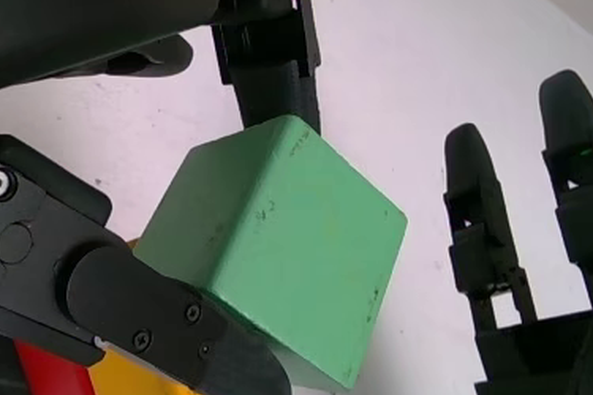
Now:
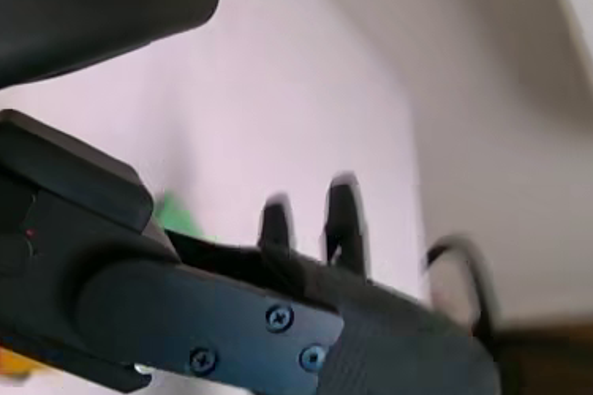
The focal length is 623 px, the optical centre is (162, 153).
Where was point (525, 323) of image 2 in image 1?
out of view
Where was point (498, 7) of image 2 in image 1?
out of view
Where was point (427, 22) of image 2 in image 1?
out of view
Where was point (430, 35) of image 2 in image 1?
out of view
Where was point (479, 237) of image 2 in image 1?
out of view
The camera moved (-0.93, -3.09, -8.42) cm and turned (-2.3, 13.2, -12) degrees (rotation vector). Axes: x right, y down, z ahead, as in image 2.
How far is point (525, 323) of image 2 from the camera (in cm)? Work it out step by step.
Match in image 1: out of view, so can't triangulate
Depth ~ 135.8 cm
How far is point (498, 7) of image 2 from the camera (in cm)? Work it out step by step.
Match in image 1: out of view, so can't triangulate
Depth ~ 68.7 cm
